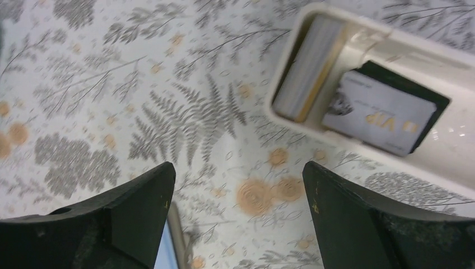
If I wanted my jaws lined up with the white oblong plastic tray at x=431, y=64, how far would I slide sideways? From here, 16.0 cm to the right.
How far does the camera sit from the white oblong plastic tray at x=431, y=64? The depth is 19.9 cm.
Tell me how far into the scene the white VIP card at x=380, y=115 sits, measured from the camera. That's 22.7 cm.
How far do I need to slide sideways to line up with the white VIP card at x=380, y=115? 13.3 cm to the right to line up with the white VIP card at x=380, y=115.
